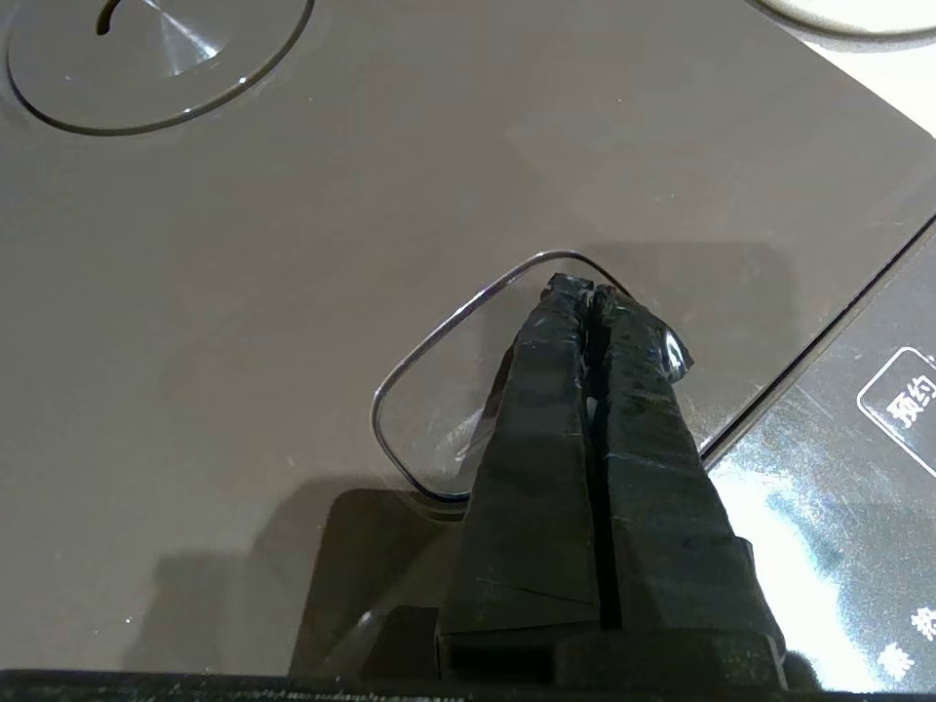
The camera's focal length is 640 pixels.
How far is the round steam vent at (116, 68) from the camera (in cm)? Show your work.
Actual size ≈ 7.1 cm
Edge pixels: (7, 68), (271, 68)
Size in the image = 271 − 7 = 264 px
Distance from the camera = focal length × actual size ÷ size in the image = 640 × 7.1 ÷ 264 = 17.2 cm
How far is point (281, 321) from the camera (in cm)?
14.7
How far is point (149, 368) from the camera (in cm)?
14.4
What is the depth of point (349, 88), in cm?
16.7
